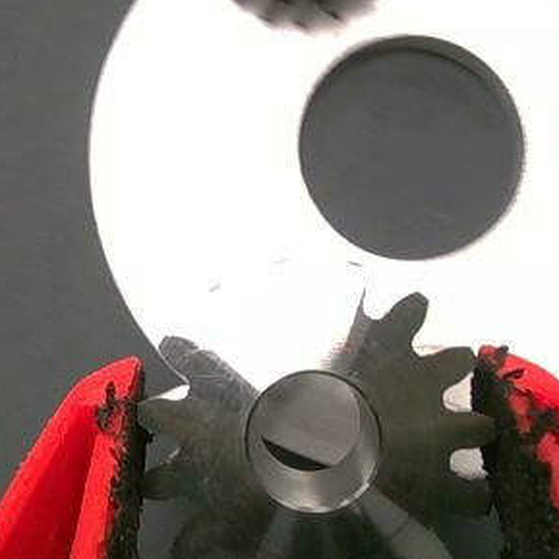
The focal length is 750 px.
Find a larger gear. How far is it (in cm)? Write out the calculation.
Location: (318, 474)
Edges: (154, 499), (490, 440)
Apparent size = sqrt((490 - 154)**2 + (499 - 440)**2) = 341 px
True size ~ 3.9 cm
Depth = focal length * true size / apparent size = 750 * 3.9 / 341 = 8.6 cm
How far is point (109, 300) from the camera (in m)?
0.161
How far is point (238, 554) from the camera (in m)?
0.081
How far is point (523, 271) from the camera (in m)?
0.156
